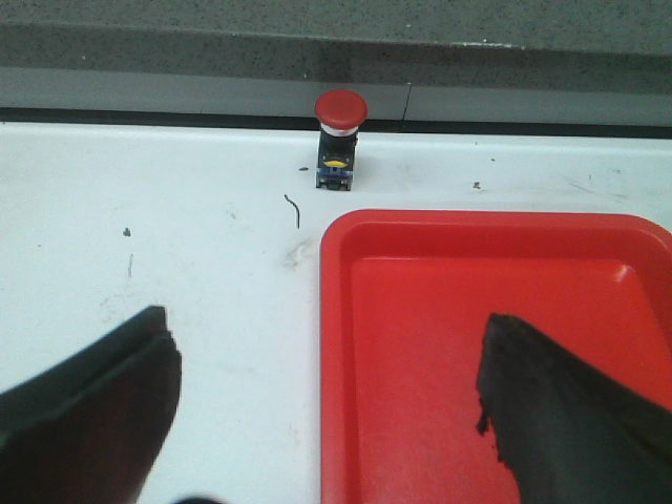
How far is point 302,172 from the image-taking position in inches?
17.11

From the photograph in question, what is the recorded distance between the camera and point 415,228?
371 mm

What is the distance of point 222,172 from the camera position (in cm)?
42.7

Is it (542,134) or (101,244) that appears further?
(542,134)

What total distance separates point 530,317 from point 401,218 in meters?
0.113

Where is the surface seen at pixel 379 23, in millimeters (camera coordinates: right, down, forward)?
(33, -158, 399)

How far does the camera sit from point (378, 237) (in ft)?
1.227

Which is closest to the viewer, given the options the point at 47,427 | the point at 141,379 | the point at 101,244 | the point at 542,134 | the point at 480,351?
the point at 47,427

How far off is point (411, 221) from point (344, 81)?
13.2 cm

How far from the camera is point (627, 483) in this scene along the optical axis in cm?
6.7

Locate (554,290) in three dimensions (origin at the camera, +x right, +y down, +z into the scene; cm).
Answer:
(15.8, 4.5, 37.6)

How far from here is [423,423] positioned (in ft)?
1.028

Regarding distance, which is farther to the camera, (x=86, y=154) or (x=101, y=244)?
(x=86, y=154)

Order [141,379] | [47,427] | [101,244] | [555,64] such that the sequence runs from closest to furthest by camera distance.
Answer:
[47,427] < [141,379] < [101,244] < [555,64]

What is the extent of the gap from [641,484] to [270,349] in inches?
11.40

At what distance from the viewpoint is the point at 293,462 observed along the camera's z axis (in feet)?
0.979

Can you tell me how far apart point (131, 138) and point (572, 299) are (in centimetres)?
37.4

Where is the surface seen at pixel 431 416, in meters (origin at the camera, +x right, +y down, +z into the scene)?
(0.058, 0.115, 0.316)

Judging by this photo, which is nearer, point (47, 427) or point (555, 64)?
point (47, 427)

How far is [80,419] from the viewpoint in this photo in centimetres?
7.1

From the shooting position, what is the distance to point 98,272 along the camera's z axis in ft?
1.195

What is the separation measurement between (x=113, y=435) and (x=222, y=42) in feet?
1.159

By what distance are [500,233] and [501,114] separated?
5.57 inches
